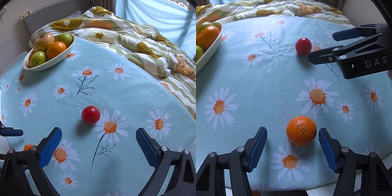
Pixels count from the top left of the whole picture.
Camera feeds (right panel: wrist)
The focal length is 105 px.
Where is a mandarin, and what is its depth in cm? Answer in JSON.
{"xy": [301, 130], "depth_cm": 10.6}
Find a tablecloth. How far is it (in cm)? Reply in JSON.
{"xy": [263, 94], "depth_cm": 14.6}
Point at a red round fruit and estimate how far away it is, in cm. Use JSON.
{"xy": [303, 46], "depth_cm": 15.5}
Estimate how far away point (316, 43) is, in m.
0.194
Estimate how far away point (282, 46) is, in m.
0.179
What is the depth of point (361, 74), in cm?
7.7
